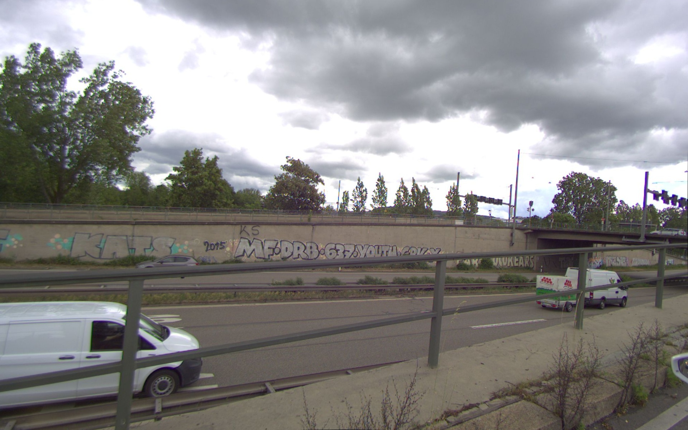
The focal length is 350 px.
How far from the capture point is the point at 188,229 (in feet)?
101

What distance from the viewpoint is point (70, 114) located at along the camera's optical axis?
33753 millimetres

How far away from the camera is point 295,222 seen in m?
36.0

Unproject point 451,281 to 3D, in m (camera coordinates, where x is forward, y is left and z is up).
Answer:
(27.08, -8.05, -4.69)

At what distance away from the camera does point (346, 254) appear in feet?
127

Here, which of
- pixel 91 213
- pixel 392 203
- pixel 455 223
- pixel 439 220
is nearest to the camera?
pixel 91 213

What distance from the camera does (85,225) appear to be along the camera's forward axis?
89.2 ft

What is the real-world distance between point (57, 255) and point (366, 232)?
2794 centimetres

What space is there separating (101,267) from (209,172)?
1820cm

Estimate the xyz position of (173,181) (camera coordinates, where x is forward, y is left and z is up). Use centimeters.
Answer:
(3995, 1964, 387)

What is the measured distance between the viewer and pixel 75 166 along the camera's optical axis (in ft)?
129

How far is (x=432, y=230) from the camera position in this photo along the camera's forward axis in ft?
153

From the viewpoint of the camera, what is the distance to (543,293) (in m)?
21.8

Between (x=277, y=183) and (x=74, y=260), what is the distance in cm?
2307

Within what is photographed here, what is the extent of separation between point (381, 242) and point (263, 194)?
17278 millimetres

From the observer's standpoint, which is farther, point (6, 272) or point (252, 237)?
point (252, 237)

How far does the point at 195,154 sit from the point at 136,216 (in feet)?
44.4

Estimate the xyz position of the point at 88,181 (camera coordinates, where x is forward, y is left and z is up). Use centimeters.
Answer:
(4186, 3059, 408)

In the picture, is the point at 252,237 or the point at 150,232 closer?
the point at 150,232

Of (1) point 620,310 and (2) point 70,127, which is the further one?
(2) point 70,127

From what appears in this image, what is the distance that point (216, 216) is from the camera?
1505 inches

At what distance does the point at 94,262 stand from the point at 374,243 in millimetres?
26921

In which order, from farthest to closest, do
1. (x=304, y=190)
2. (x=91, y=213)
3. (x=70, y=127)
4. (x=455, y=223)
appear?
(x=455, y=223) > (x=304, y=190) > (x=70, y=127) > (x=91, y=213)
